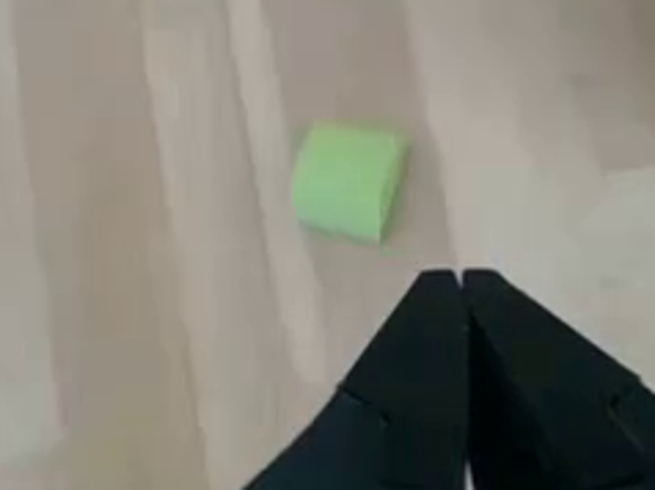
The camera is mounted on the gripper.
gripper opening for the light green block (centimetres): 3
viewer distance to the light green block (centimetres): 29
